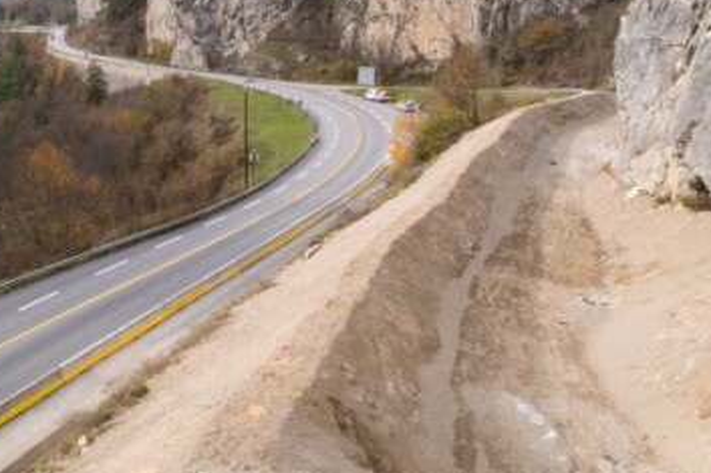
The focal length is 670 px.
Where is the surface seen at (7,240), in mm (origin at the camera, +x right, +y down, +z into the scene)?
(-17923, 151, 32978)

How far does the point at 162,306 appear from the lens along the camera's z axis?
21191mm

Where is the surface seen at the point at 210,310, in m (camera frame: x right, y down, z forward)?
(-4.61, 2.26, 20.86)

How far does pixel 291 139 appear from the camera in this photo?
162ft

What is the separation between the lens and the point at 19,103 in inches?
2862

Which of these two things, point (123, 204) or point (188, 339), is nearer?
point (188, 339)

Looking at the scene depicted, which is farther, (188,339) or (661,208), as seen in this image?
(661,208)

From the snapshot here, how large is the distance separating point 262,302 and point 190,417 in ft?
24.6

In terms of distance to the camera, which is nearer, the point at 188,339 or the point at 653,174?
the point at 188,339

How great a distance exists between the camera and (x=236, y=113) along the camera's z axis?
189 ft

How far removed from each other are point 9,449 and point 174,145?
43.5 meters

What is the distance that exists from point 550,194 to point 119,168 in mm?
35180

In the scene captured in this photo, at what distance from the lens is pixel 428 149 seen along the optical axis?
37.3 meters

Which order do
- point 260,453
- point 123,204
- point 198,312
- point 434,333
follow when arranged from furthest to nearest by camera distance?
point 123,204
point 198,312
point 434,333
point 260,453

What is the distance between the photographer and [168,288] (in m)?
22.9

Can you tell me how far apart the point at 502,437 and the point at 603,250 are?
1152cm

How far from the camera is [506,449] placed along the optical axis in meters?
12.8

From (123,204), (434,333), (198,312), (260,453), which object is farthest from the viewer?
(123,204)

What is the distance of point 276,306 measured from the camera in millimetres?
18430

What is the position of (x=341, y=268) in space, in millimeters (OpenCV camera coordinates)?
(-478, 816, 18617)

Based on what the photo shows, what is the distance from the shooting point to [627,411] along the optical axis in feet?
45.9

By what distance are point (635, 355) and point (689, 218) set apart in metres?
7.45

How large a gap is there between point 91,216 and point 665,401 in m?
34.8
